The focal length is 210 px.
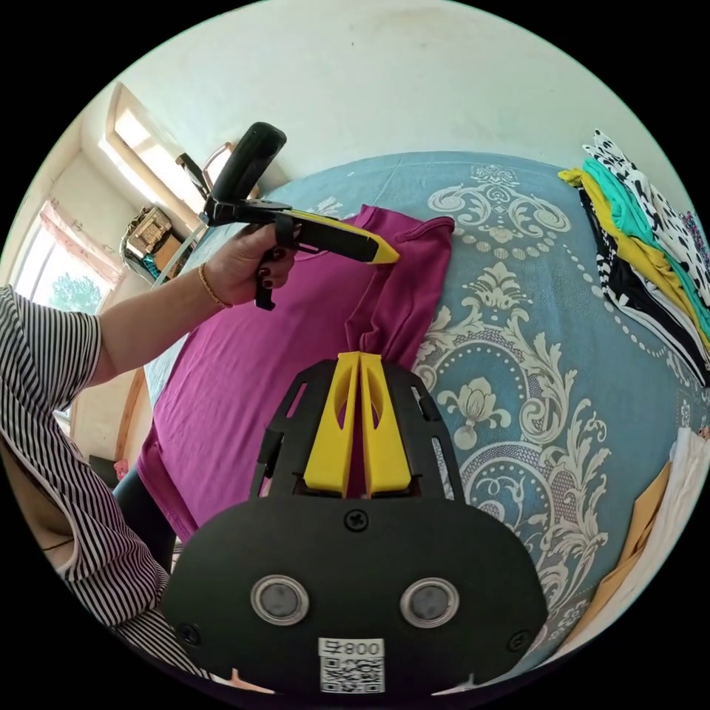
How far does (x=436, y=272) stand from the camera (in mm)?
205

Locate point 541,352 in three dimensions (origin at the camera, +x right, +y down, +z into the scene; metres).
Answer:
(0.158, -0.006, 0.136)

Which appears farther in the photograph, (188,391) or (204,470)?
(188,391)

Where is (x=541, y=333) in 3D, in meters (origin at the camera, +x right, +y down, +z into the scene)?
(0.165, -0.023, 0.141)

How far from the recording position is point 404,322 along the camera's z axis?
0.19m

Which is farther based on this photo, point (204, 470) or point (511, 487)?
point (204, 470)

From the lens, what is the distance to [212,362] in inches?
12.04

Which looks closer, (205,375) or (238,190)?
(238,190)

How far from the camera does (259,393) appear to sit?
23.3cm

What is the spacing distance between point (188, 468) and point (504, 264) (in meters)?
0.51

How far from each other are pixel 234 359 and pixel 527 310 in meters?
0.38

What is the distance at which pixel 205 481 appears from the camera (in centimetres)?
20.8

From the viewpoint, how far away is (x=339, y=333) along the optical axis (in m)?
0.22

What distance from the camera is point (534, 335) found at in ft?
0.47

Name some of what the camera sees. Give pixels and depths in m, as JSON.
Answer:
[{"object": "shirt", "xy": [244, 384], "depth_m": 0.250}, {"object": "bedspread", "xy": [532, 295], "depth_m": 0.157}]

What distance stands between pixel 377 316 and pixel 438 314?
61 millimetres

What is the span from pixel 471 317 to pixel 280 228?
191 mm

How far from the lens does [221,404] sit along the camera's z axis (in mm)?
253
